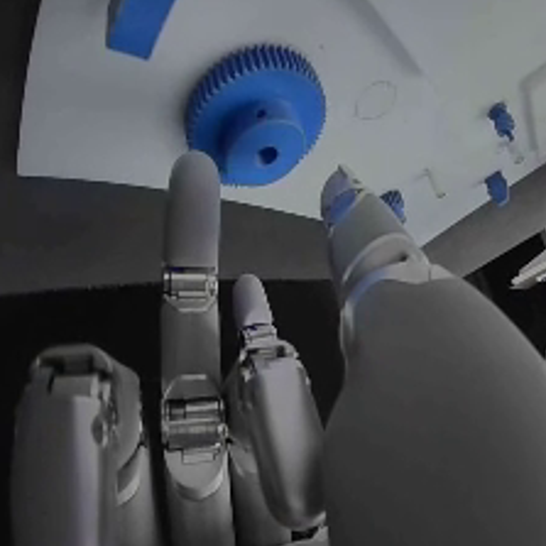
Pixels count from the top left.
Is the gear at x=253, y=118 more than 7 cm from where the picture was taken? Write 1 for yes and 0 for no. 1
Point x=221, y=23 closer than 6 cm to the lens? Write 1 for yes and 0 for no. 0
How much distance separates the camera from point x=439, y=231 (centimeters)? Point x=439, y=231 sits about 35.8 cm away.
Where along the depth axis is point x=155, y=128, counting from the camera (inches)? Close to 5.4 in.
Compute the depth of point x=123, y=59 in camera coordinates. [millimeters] It's roughly 106 mm from the lens.
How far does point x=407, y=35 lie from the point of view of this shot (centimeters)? It's roughly 12.7 cm from the lens.
